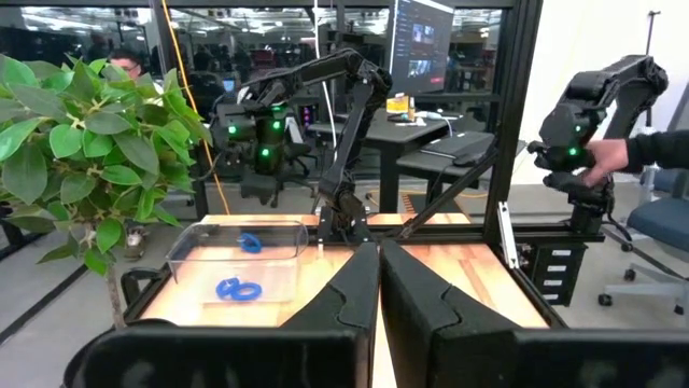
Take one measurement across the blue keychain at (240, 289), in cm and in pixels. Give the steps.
Actual size ~ 9.2 cm
Opposite edges: (217, 287), (262, 291)
Size in pixels = sqrt((262 - 217)**2 + (291 - 287)**2) = 45 px
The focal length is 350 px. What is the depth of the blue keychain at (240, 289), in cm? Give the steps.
Distance from the camera = focal length * actual size / size in pixels = 350 * 9.2 / 45 = 71.6 cm
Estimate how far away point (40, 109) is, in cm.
23.9
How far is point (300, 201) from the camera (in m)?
2.937
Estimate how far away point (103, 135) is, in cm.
25.9
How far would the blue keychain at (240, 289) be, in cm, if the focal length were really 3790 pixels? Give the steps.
Distance from the camera = focal length * actual size / size in pixels = 3790 * 9.2 / 45 = 774.8 cm
